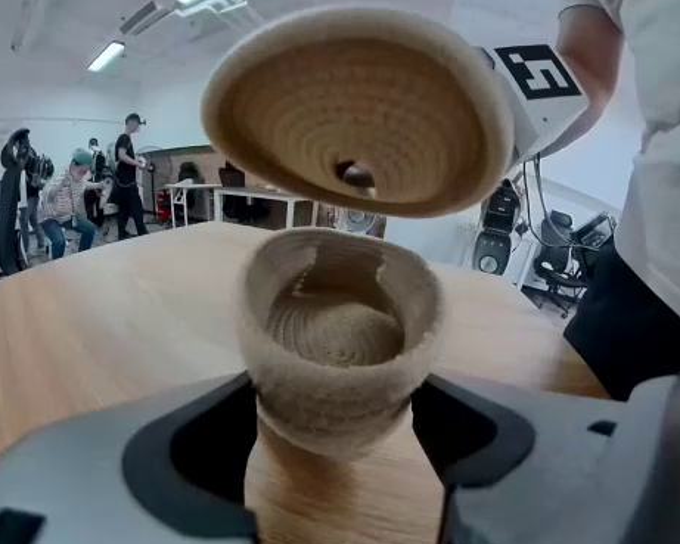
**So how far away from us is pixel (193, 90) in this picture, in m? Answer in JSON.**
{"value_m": 2.71}

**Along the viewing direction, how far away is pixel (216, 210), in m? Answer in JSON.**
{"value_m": 2.62}

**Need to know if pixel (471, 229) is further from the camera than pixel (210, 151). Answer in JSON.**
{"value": false}

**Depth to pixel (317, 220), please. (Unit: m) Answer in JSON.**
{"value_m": 3.08}

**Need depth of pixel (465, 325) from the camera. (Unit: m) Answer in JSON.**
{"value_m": 0.26}

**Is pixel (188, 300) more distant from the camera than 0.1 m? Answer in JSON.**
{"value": true}

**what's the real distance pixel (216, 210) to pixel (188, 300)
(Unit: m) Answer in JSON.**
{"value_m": 2.93}

